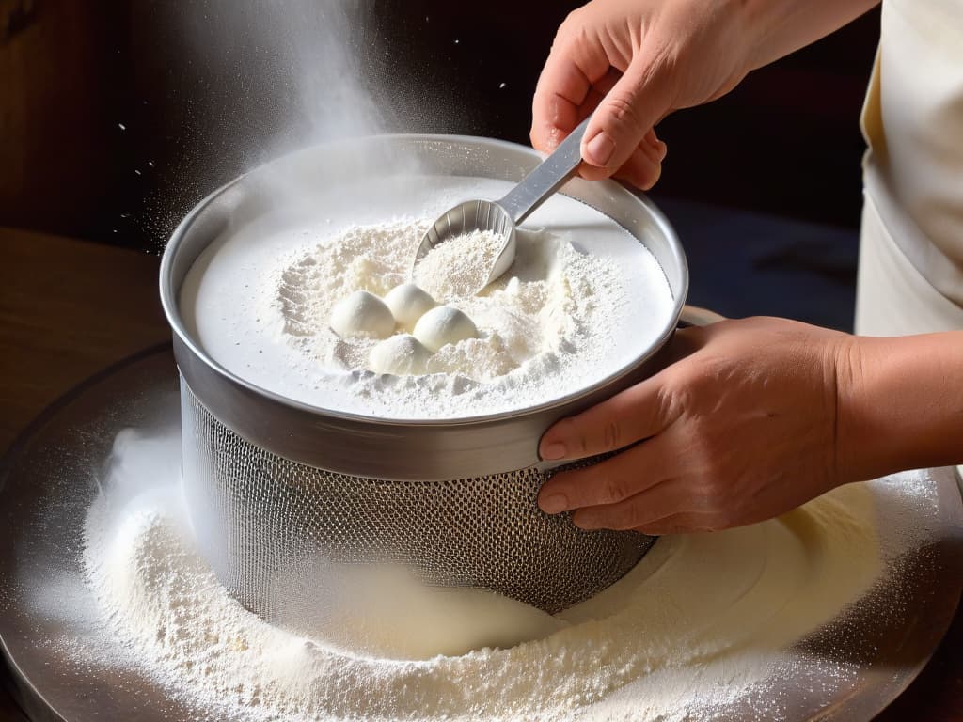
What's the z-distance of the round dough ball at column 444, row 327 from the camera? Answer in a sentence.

It's about 30.6 inches away.

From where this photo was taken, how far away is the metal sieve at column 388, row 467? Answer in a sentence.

I'd estimate 28.1 inches.

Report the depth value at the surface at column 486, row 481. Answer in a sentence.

The camera is 28.8 inches from the surface at column 486, row 481.

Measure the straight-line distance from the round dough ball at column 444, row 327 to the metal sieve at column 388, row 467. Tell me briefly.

Straight line: 3.7 inches.

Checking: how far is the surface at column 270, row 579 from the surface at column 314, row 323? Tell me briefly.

Approximately 5.2 inches.

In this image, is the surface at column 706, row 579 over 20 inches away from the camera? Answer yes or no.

yes

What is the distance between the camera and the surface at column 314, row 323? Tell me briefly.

Around 31.7 inches.

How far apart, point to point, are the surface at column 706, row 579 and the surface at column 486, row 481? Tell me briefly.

5.9 inches or so.

